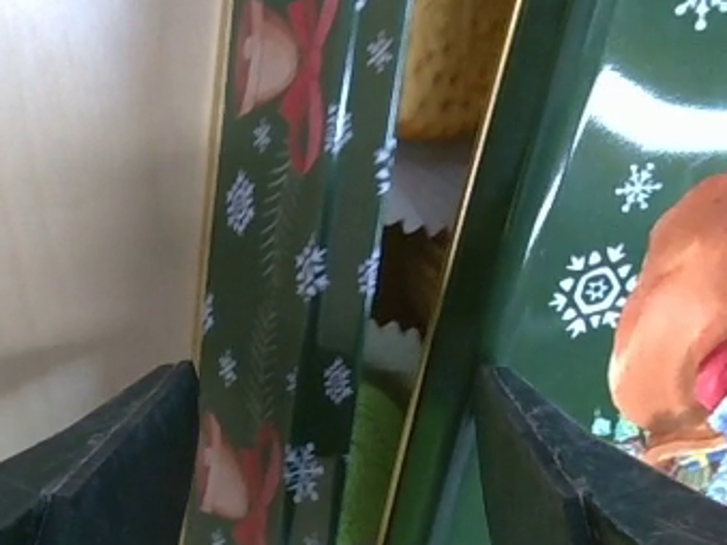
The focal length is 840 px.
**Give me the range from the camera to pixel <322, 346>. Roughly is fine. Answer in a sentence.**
Seen from the camera, pixel <322, 346> lies at a depth of 13 cm.

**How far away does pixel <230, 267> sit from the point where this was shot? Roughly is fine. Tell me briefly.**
The image puts pixel <230, 267> at a depth of 15 cm.

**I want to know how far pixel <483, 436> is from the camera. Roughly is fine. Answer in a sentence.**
Seen from the camera, pixel <483, 436> lies at a depth of 14 cm.

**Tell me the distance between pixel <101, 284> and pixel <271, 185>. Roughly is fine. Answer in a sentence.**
Taking depth into account, pixel <101, 284> and pixel <271, 185> are 4 cm apart.

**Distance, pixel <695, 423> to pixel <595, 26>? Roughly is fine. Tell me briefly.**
Pixel <695, 423> and pixel <595, 26> are 9 cm apart.

